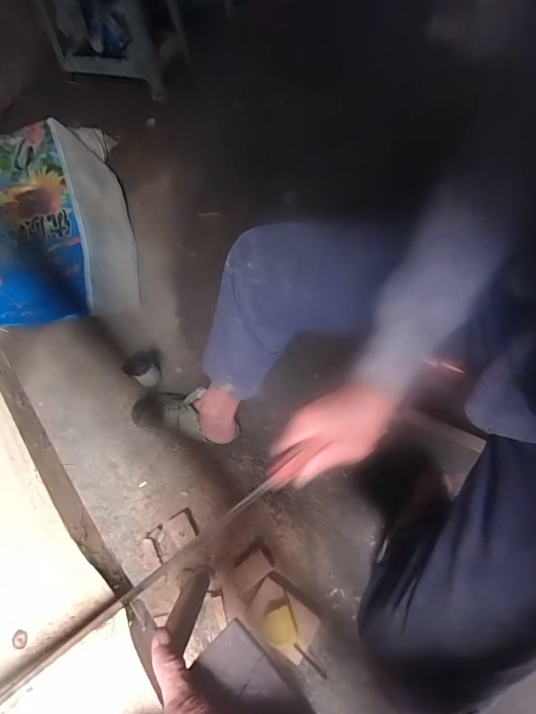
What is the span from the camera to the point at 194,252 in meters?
1.111

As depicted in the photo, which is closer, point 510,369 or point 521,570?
point 521,570

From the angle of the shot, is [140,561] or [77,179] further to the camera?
[77,179]

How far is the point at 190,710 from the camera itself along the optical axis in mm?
282

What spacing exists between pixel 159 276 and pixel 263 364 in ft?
1.847

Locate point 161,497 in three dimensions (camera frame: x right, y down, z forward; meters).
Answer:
(-0.234, 0.308, 0.843)

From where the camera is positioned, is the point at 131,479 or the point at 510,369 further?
the point at 131,479

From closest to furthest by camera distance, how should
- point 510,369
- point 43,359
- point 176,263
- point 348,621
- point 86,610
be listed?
point 86,610 → point 510,369 → point 348,621 → point 43,359 → point 176,263

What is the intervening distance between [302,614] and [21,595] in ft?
1.726

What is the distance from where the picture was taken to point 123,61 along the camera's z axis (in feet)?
4.643

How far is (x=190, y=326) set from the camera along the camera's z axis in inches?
41.40

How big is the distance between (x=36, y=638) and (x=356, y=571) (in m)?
0.583

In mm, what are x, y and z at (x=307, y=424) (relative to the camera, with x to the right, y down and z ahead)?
(39, 68, 386)

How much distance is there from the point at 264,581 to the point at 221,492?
18.9 centimetres

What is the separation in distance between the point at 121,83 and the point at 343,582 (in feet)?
6.179

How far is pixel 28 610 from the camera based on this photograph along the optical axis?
0.337 m

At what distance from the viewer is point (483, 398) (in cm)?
45.4

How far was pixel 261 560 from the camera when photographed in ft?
2.477

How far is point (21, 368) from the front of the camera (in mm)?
966

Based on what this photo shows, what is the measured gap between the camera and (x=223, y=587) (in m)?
0.746

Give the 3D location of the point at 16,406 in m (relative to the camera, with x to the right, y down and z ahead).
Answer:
(-0.291, 0.058, 0.446)

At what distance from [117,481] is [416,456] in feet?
2.184

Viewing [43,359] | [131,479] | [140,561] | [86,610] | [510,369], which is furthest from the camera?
[43,359]
